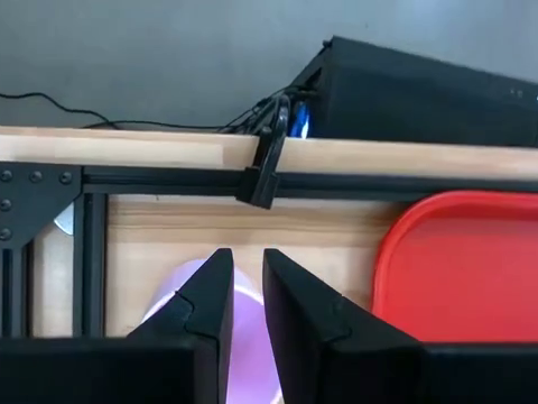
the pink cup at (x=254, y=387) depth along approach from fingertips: 7cm.
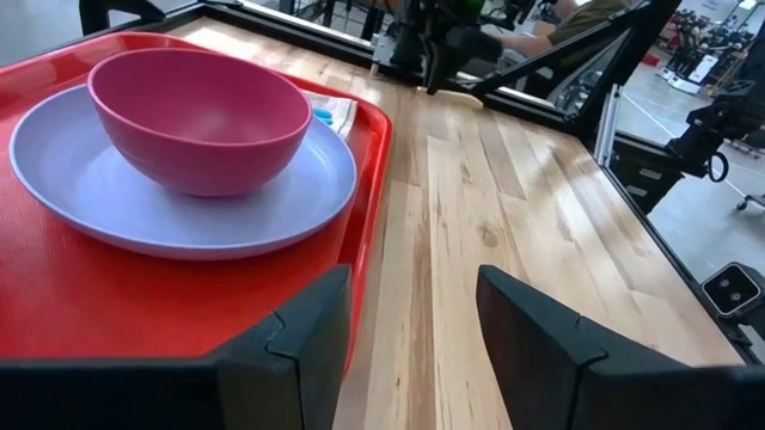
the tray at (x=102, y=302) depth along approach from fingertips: 10cm.
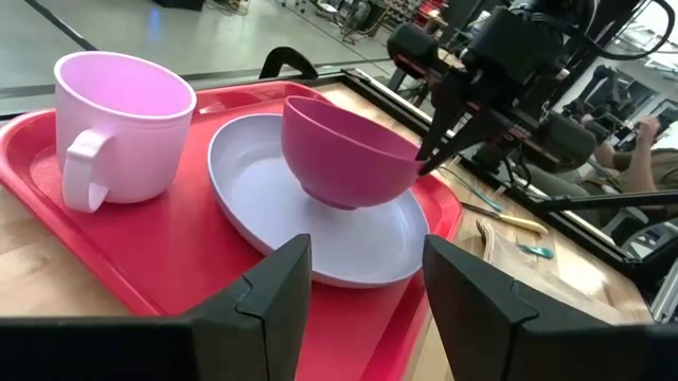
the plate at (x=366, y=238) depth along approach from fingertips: 24cm.
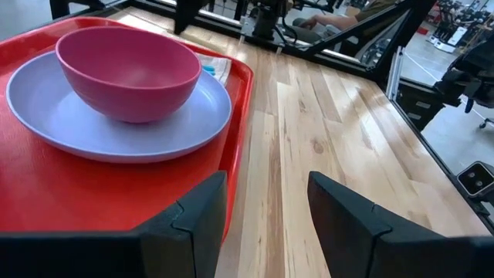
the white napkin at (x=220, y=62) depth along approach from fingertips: 43cm.
